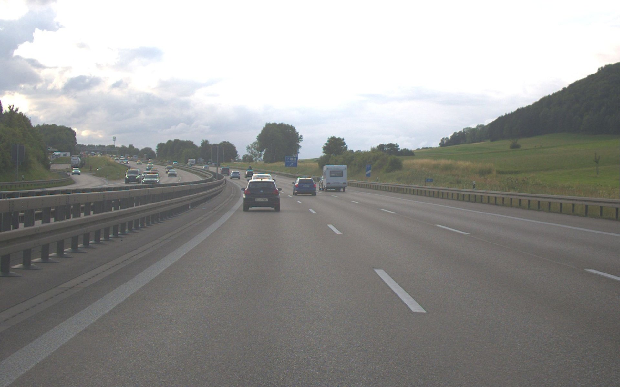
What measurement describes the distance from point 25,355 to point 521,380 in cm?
426

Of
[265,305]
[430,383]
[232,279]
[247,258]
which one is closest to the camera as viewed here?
[430,383]

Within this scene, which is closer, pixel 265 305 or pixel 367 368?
pixel 367 368

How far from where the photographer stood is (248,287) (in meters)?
16.2

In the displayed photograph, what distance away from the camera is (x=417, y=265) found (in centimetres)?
2034

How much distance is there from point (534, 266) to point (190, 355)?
1167 centimetres

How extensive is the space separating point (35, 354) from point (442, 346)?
12.3 feet

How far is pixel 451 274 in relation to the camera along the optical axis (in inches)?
732

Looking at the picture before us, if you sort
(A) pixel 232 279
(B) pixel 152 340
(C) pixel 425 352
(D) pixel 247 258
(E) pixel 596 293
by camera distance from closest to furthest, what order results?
(C) pixel 425 352
(B) pixel 152 340
(E) pixel 596 293
(A) pixel 232 279
(D) pixel 247 258

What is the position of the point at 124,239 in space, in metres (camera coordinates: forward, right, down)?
(26.67, -4.42, 1.21)

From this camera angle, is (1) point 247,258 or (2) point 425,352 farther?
(1) point 247,258

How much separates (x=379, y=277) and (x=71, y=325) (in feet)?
23.7

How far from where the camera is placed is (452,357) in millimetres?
9833

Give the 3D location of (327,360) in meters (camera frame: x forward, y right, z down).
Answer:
(9.70, 0.18, 1.49)

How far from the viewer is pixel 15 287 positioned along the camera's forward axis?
606 inches

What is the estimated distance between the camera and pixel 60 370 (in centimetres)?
902

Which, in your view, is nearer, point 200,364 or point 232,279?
point 200,364

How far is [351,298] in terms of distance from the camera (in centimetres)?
1468

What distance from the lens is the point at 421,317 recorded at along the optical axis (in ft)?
41.6

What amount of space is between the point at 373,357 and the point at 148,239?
1841 cm

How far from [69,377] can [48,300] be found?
5598 millimetres

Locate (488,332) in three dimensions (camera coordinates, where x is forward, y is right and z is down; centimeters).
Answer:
(1145, 186, 148)

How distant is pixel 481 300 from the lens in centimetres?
1469
